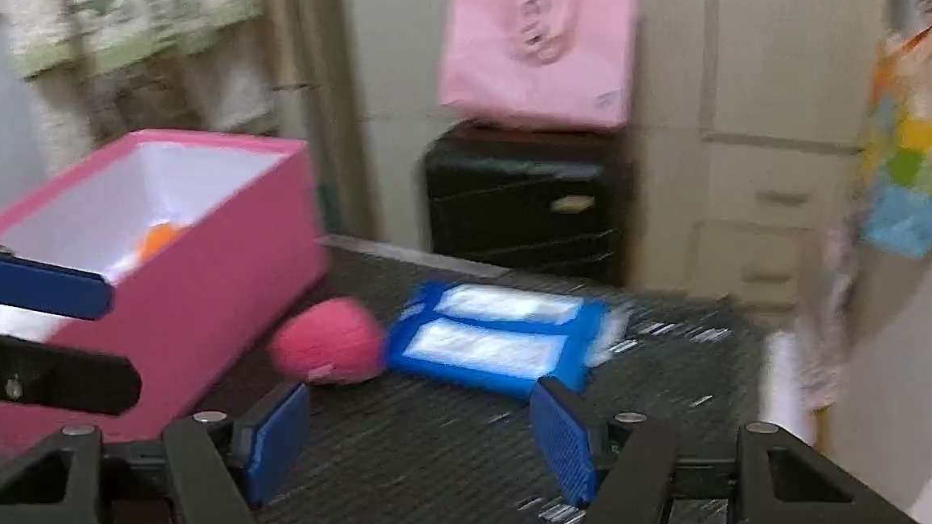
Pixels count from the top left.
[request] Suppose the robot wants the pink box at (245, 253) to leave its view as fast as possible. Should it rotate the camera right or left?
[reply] right
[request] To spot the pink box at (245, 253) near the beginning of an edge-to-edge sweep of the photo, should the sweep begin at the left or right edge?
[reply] left
